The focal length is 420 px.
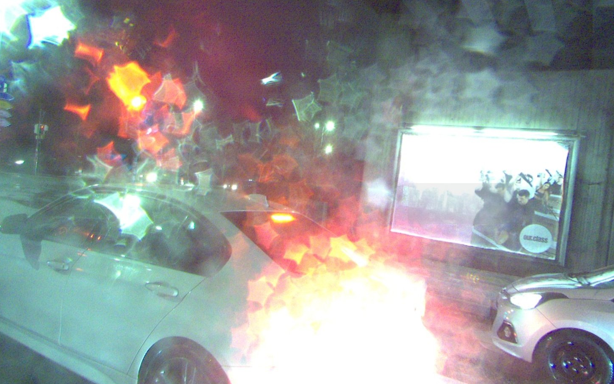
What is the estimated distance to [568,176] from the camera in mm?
9537

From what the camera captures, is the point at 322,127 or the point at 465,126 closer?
the point at 465,126

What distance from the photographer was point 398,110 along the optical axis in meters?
11.2

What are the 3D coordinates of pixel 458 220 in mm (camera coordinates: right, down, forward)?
(3629, 662, 10435)

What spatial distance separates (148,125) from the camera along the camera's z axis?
1193 centimetres

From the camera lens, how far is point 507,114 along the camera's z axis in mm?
10184

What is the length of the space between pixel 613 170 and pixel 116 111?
191 ft

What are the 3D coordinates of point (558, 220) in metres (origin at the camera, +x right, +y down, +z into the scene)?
(5.46, 0.59, 9.59)

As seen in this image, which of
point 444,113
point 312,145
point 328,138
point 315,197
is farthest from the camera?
point 312,145

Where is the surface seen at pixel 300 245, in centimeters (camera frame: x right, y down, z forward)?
(-6, 40, 327)

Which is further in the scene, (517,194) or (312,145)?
(312,145)

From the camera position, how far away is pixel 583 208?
374 inches

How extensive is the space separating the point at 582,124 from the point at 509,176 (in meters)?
1.75

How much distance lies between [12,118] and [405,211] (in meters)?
24.6

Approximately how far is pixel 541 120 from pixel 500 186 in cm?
165

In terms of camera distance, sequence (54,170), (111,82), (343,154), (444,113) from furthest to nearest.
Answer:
(111,82)
(54,170)
(343,154)
(444,113)

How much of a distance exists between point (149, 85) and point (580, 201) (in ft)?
202

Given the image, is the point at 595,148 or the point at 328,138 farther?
the point at 328,138

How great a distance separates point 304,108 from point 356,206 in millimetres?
25047

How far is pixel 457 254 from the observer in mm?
10474

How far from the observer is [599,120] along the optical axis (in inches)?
372

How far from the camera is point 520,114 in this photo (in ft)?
33.1

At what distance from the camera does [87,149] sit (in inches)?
1900
